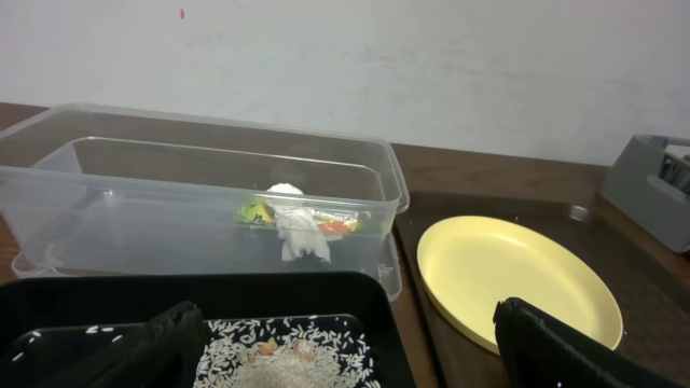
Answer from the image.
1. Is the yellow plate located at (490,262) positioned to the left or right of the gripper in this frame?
I'm going with right.
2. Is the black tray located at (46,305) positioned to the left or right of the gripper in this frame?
I'm going with left.
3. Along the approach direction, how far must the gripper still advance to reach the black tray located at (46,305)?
10.7 centimetres along the approach axis.
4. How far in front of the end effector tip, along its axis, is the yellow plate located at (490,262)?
It's 22.9 centimetres.
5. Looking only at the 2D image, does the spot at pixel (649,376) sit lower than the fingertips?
Yes.
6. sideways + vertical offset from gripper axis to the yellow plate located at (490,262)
It's 15.0 centimetres right and 15.4 centimetres down in the gripper's frame.
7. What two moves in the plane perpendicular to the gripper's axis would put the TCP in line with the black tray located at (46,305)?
In the end effector's frame, pointing the fingers straight at the black tray located at (46,305) calls for a shift of 20.4 centimetres left and 9.9 centimetres down.
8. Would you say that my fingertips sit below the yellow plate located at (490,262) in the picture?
Yes.
